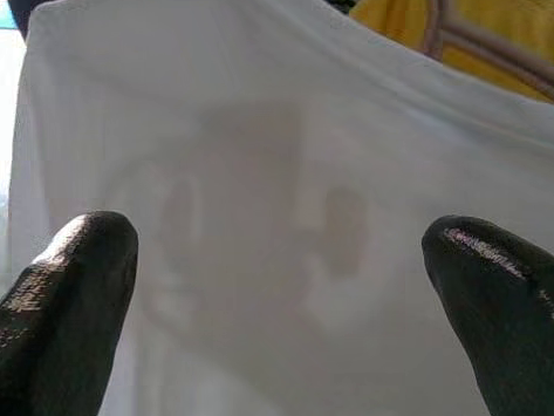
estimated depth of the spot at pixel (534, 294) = 74 millimeters
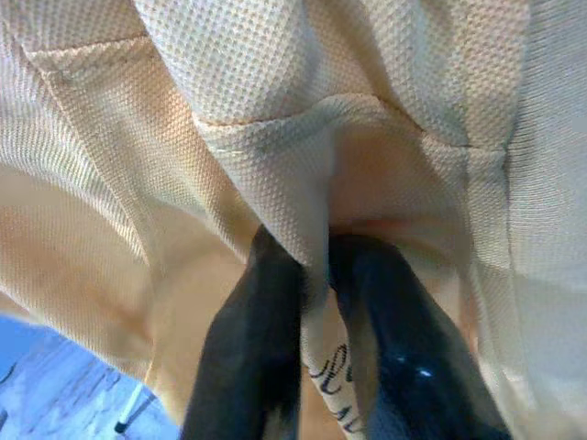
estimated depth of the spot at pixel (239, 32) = 53 millimeters
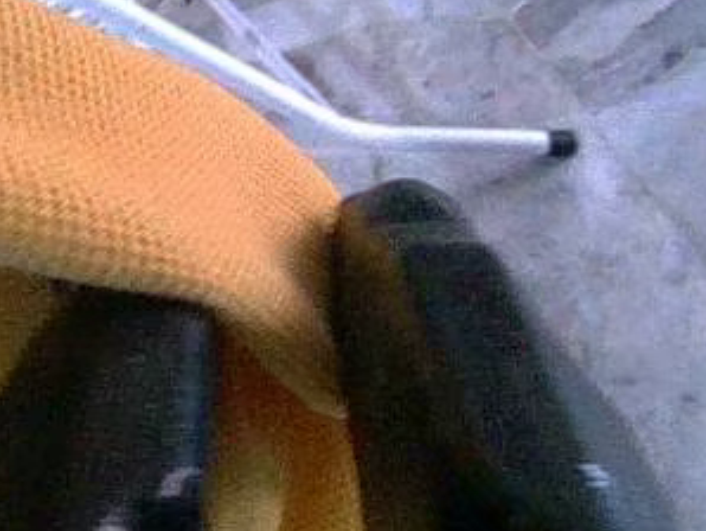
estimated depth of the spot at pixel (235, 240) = 77 millimeters
